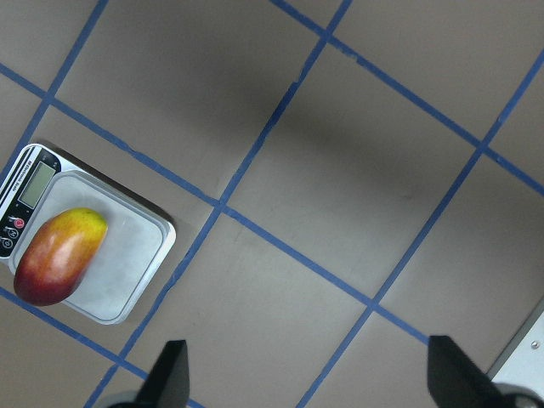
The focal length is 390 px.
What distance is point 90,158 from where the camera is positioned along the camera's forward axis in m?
0.48

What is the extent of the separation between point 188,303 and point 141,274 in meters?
0.08

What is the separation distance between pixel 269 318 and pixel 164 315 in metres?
0.13

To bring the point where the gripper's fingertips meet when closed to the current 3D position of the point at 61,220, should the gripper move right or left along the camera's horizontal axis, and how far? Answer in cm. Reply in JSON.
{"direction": "left", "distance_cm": 22.9}

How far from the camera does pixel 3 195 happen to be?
460 mm

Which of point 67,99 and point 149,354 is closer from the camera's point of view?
point 67,99

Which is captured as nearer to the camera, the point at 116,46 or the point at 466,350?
the point at 116,46

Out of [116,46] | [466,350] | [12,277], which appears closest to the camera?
[116,46]

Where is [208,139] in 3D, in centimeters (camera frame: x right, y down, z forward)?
(-8.0, -8.0, 48.0)

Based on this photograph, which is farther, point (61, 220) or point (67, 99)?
point (67, 99)

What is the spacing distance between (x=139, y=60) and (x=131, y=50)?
0.01 metres

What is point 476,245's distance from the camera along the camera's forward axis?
1.669 ft

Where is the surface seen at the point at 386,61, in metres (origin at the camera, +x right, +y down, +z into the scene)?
(0.135, -0.174, 0.476)

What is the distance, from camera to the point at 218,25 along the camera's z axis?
0.46 m

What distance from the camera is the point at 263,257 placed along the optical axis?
1.644 feet

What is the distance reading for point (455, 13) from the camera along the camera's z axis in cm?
47.1

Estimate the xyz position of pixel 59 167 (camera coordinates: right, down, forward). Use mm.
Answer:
(-250, -44, 458)

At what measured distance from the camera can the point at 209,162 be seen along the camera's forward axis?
1.587ft

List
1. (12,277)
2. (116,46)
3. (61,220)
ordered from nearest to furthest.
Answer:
(61,220), (116,46), (12,277)

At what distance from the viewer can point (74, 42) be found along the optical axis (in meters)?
0.46

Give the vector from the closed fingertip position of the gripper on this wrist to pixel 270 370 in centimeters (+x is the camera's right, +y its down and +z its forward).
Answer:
(-1.7, 16.0, 36.0)

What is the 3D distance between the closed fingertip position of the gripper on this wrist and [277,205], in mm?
338

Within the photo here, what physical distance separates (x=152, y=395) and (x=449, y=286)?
0.48 m

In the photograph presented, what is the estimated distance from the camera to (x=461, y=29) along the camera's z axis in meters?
0.47

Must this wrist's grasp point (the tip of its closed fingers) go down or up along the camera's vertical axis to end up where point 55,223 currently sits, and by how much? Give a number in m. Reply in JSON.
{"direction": "up", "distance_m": 0.039}

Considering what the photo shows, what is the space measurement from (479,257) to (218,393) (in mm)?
386

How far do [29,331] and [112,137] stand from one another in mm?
272
